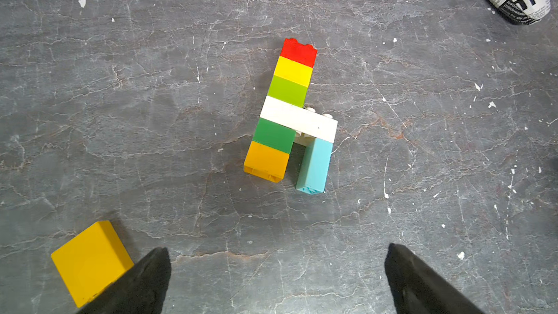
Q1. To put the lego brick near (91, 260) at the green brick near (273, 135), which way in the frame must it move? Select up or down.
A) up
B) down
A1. A

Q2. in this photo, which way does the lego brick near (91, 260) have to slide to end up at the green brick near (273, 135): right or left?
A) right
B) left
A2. A

